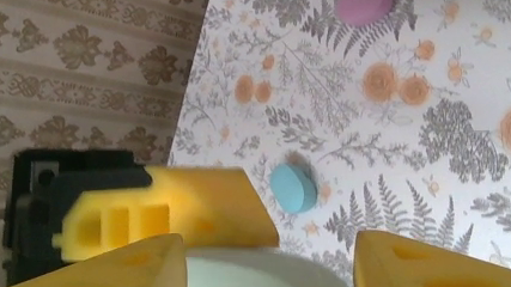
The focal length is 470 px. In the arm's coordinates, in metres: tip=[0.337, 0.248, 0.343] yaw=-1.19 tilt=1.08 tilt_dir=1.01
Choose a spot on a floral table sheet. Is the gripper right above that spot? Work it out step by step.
Floral table sheet: at (469, 123)
Where the gripper would land: (317, 251)
Gap right in the image ≈ -0.097 m, ignoring height (the point only appears right of the landing spot because of the viewpoint)
Gap up in the image ≈ 0.096 m
Image right, in the arm's axes = (cos(yaw), sin(yaw)) = (cos(-1.19), sin(-1.19)) = (0.372, -0.928)
Image up, in the arm's axes = (-sin(yaw), cos(yaw)) = (0.928, 0.372)
Move = gap right × image right + gap up × image up = -0.097 × (0.372, -0.928) + 0.096 × (0.928, 0.372) = (0.053, 0.126) m
Goal = tip + move = (0.337, 0.248) + (0.053, 0.126) = (0.390, 0.374) m
Distance to move = √(0.053² + 0.126²) = 0.137 m
Lined up (within 0.02 m)? 0.137 ≥ 0.02, so no
